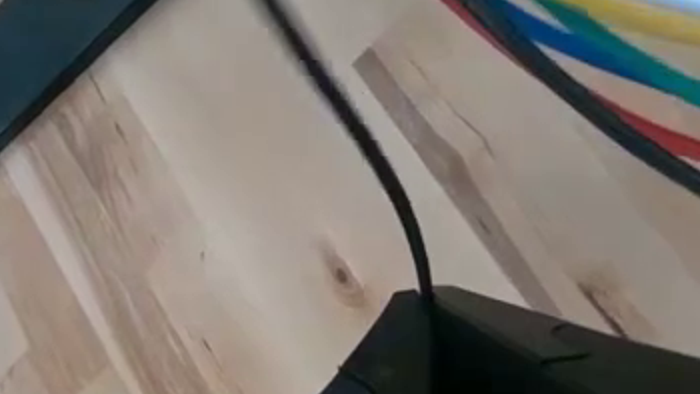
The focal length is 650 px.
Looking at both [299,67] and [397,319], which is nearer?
[397,319]

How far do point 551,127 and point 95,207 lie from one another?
0.205 meters

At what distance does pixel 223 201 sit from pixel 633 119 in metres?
0.153

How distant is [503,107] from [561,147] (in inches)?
0.85

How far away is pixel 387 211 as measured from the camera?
222 millimetres

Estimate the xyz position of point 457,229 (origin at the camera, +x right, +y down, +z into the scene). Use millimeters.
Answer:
(35, 10, 210)

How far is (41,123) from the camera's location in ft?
1.008

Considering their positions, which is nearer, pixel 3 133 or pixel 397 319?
pixel 397 319

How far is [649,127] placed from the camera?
17.9 centimetres

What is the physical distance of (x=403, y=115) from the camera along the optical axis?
21.6 centimetres

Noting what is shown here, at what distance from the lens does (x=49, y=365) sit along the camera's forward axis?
32.2 centimetres

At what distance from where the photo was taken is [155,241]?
278 millimetres

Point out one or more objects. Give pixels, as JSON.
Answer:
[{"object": "cables", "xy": [685, 37]}]

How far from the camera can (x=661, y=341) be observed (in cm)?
18.2

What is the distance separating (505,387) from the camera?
7.0 cm

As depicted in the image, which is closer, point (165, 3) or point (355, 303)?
point (355, 303)

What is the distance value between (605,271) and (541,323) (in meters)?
0.121

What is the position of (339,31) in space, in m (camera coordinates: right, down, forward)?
(-0.004, -0.057, 0.225)
